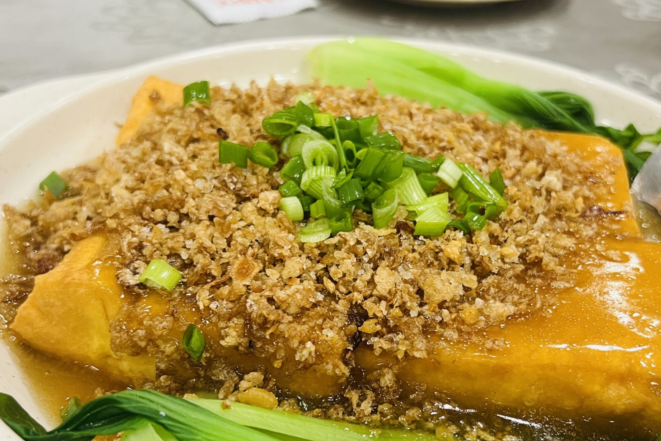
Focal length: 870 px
Where along the depth axis is the crispy minced preserved radish topping at pixel (x=332, y=271), counting from the camera? Round it. 22 cm.
What's the camera depth reading for the fried tofu block at pixel (x=585, y=344)? Round it. 22 cm.
Can you measure the fried tofu block at pixel (x=585, y=344) to the crispy minced preserved radish topping at pixel (x=332, y=271)? Round it. 7 cm.
the depth at the surface at (x=118, y=233)? Round it. 23 cm.
From the camera, how far is the surface at (x=378, y=173)? Round it. 24 cm.
camera to the surface at (x=8, y=205) distance pls
Round it. 26 cm.
How far does the camera sit from the surface at (x=403, y=263)? Round it. 22 cm.
